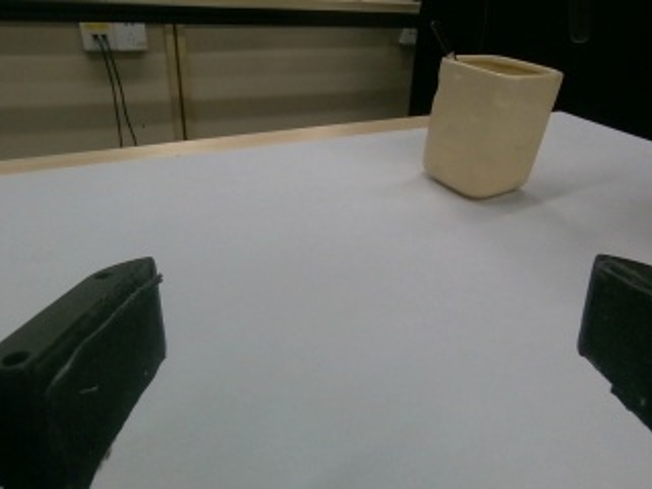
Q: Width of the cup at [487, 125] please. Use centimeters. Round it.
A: 10 centimeters
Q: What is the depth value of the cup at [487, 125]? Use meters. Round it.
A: 0.36 meters
